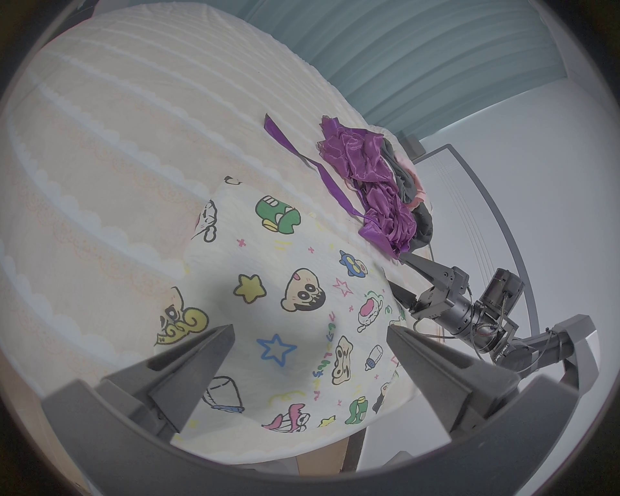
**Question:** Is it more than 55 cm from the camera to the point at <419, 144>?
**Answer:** Yes

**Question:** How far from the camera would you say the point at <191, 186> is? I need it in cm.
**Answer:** About 13.3 cm

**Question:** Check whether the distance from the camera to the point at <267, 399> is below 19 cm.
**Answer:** Yes

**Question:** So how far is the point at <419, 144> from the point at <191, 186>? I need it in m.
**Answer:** About 1.746 m

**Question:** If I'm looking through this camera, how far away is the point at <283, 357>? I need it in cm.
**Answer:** About 10.8 cm

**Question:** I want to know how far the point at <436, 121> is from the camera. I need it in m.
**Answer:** About 1.035 m

